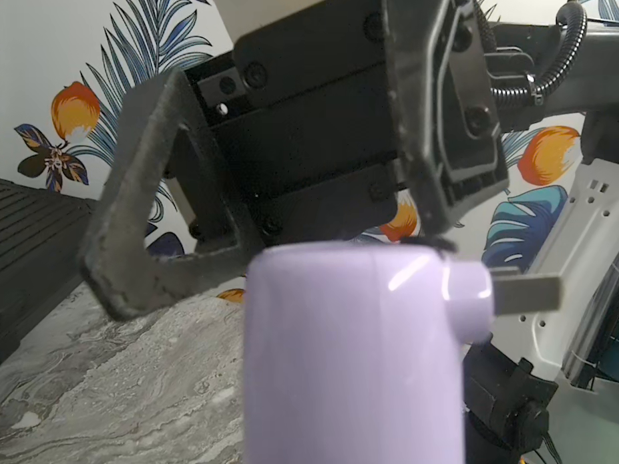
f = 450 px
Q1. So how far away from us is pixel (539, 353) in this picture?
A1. approx. 40.5 cm

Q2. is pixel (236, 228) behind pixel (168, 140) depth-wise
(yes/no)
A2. yes

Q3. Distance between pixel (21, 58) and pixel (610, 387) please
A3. approx. 104.2 cm

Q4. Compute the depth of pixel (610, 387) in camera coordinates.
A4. approx. 70.0 cm

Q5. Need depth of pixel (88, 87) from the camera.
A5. approx. 70.4 cm

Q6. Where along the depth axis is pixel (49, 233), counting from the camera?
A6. approx. 59.6 cm

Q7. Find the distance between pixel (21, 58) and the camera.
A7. approx. 70.6 cm

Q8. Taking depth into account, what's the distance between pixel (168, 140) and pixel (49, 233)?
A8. approx. 53.8 cm

